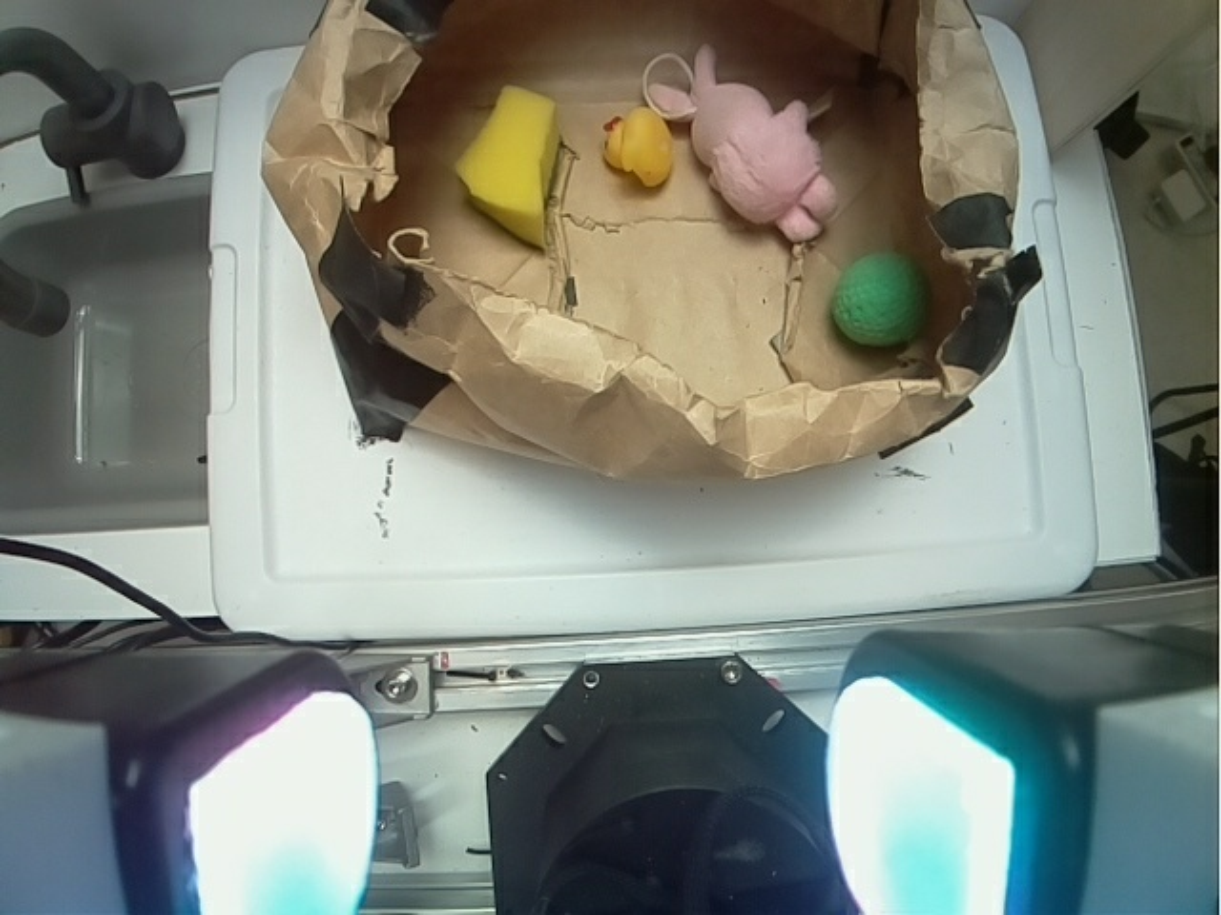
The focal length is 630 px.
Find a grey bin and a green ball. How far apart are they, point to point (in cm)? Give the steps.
Grey bin: pixel (98, 380), depth ≈ 31.0 cm
Green ball: pixel (878, 298), depth ≈ 26.3 cm
Offset in the image plane ≈ 37.7 cm
Depth offset = 31.0 − 26.3 = 4.7 cm
Distance = √(offset in the image plane² + depth offset²) = √(37.7² + 4.7²) = 38.0 cm
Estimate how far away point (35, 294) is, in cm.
30.9
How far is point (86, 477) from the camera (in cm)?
30.5
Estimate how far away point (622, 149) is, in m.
0.29
